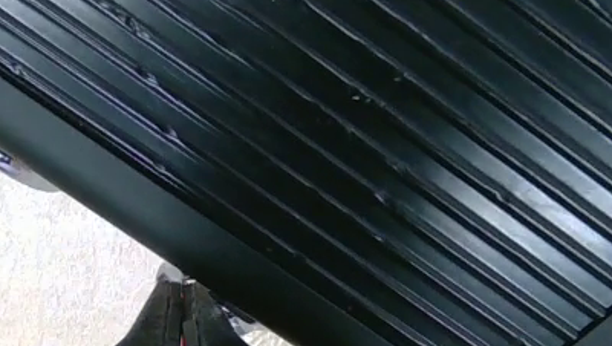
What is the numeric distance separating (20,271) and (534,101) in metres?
0.144

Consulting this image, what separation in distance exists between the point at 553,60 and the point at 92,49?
5.9 cm

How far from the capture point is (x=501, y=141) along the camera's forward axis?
0.093 metres

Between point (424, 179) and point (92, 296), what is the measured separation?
11.8 cm

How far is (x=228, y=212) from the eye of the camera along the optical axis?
97 mm

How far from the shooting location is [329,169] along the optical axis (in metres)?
0.095

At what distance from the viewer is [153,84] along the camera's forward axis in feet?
0.298

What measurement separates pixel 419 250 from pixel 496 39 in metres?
0.030

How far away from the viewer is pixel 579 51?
0.089m

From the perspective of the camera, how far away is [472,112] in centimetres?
9.2

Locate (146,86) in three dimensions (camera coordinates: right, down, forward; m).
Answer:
(-0.022, -0.012, 0.091)

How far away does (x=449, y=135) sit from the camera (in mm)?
93

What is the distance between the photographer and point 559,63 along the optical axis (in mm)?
90

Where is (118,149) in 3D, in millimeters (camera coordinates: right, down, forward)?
(-27, -3, 94)

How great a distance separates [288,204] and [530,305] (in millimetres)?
38

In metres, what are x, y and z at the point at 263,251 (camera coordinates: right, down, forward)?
(-0.007, 0.012, 0.100)

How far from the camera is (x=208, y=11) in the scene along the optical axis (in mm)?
88

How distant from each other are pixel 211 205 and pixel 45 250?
9.8cm
